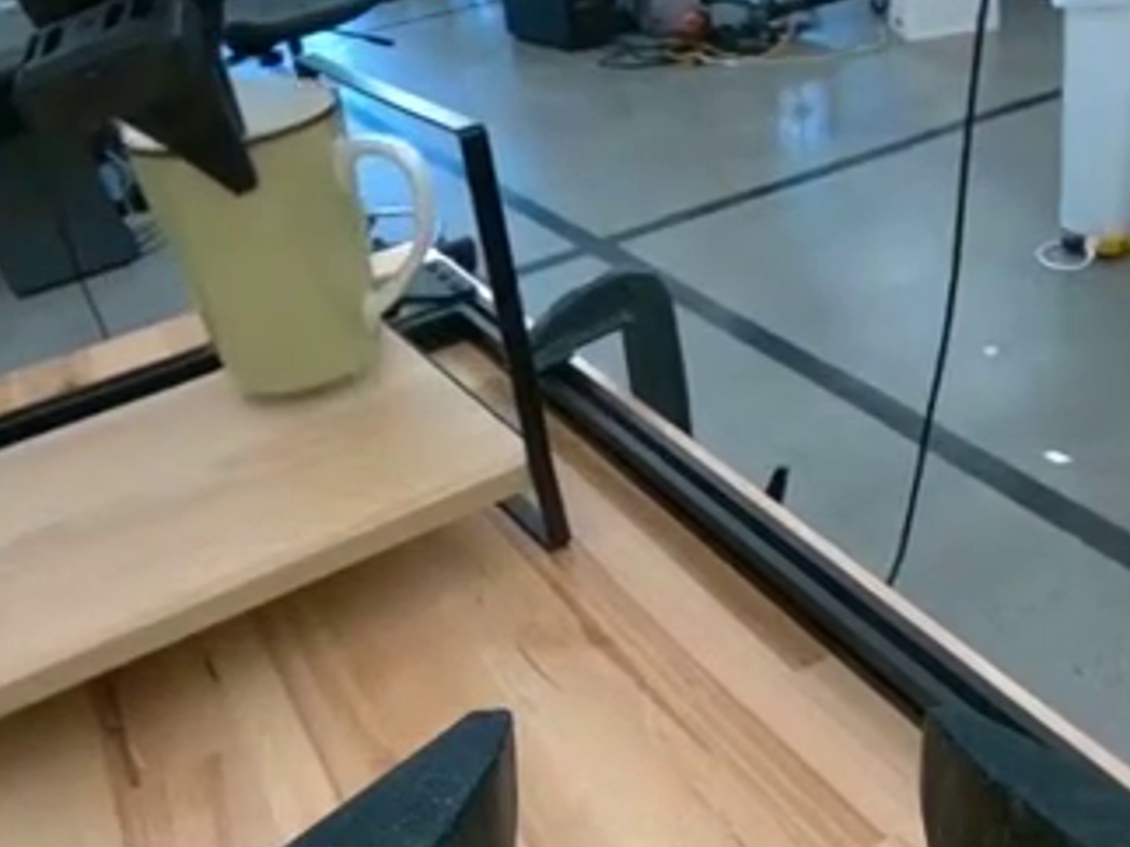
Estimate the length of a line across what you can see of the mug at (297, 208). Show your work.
True span ≈ 13.5 cm
Endpoints: (242, 80), (366, 370)
Apparent span = √((366 - 242)² + (370 - 80)²) = 315 px
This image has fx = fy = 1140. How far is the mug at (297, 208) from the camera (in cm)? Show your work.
Distance from the camera = focal length · true span / apparent span = 1140 · 13.5 / 315 = 48.9 cm
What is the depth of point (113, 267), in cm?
318.2
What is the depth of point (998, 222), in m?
2.773
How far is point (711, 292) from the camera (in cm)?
261.2
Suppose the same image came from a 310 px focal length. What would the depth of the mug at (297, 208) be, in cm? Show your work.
Distance from the camera = focal length · true span / apparent span = 310 · 13.5 / 315 = 13.3 cm
